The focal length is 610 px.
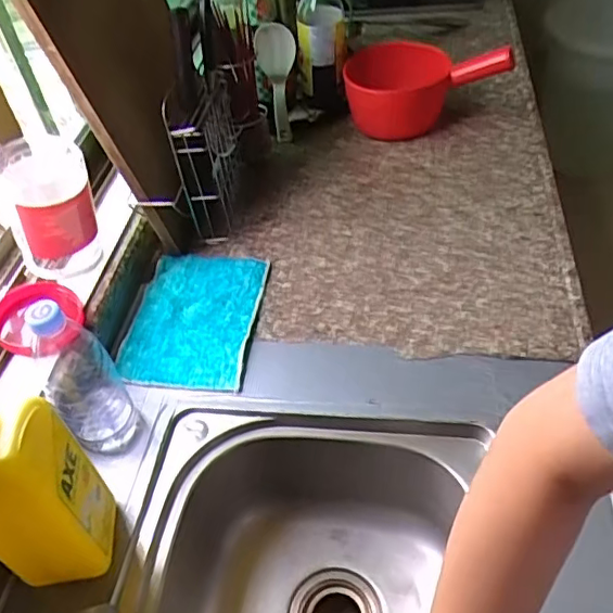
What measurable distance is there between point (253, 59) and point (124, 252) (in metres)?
0.39

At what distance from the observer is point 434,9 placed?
1.23 meters

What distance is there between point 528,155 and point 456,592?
0.80 meters

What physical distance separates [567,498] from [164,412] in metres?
0.49

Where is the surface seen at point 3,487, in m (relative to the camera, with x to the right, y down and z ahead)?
(-0.225, 0.134, 0.453)

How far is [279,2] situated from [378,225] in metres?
0.45

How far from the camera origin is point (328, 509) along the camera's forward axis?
809mm

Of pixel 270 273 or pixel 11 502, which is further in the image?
pixel 270 273

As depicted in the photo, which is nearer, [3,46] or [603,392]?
[603,392]

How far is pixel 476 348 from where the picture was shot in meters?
0.74

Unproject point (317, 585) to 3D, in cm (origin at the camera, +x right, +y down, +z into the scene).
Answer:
(1.3, 34.4, 75.8)

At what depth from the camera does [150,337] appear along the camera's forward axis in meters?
0.78

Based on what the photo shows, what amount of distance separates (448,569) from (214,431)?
398mm

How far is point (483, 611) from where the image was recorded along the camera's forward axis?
13.47 inches

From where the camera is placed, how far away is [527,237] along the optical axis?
0.86 metres

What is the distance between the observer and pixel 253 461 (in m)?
0.85

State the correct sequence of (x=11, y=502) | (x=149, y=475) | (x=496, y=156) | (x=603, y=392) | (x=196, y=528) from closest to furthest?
1. (x=603, y=392)
2. (x=11, y=502)
3. (x=149, y=475)
4. (x=196, y=528)
5. (x=496, y=156)

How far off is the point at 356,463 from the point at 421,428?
167 millimetres

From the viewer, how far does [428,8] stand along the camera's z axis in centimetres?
121.1

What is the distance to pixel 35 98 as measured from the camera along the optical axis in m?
0.91

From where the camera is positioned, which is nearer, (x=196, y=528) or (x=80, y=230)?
(x=80, y=230)

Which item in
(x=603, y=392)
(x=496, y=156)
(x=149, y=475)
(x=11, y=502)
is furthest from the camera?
(x=496, y=156)

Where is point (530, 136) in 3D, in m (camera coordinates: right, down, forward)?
(0.366, -0.279, 1.009)
